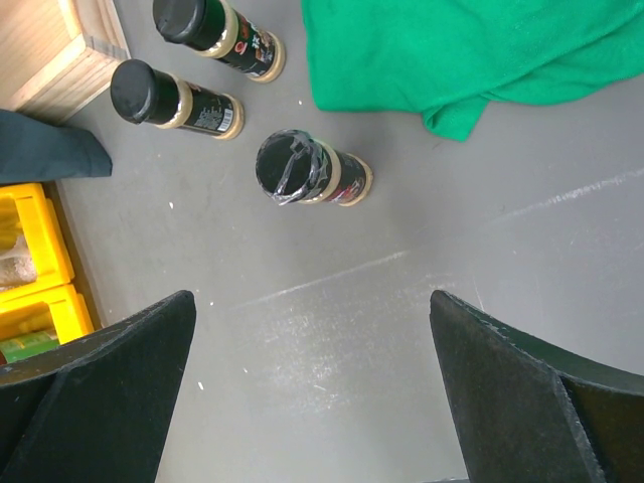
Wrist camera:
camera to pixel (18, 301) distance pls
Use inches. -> Somewhere near 16.0 in.
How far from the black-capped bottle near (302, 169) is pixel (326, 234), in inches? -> The distance is about 4.7 in.
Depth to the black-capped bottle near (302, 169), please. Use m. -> Depth: 0.214 m.
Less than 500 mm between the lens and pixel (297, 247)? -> yes
